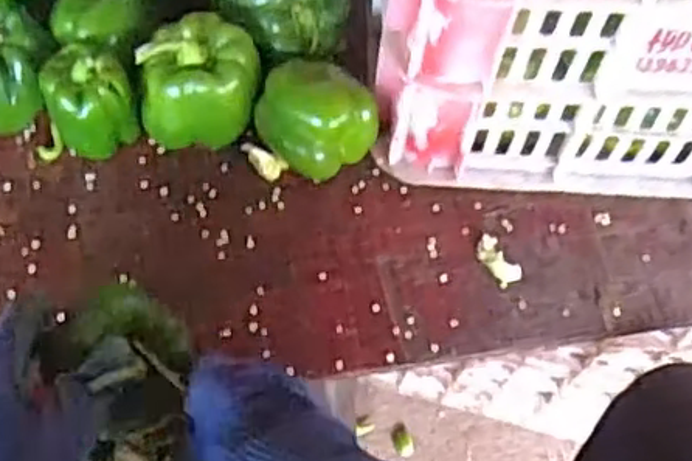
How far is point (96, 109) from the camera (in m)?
0.559
